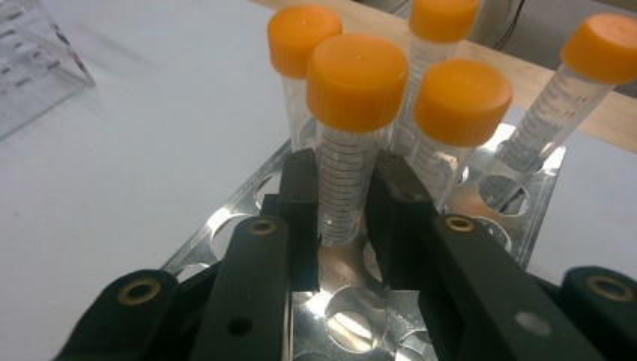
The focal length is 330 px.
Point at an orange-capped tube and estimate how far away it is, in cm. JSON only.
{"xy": [440, 18], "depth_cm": 10.2}
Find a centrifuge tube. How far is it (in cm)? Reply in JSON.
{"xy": [359, 69], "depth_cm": 5.7}
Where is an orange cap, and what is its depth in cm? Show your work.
Location: (463, 101)
Edge pixels: (421, 89), (502, 116)
Size in pixels = √((502 - 421)² + (116 - 89)²) = 85 px
Real size ≈ 1.9 cm
Distance = focal length · real size / size in pixels = 330 · 1.9 / 85 = 7.4 cm
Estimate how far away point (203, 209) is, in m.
0.206
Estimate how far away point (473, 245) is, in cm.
6.6
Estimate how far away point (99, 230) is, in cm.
19.7
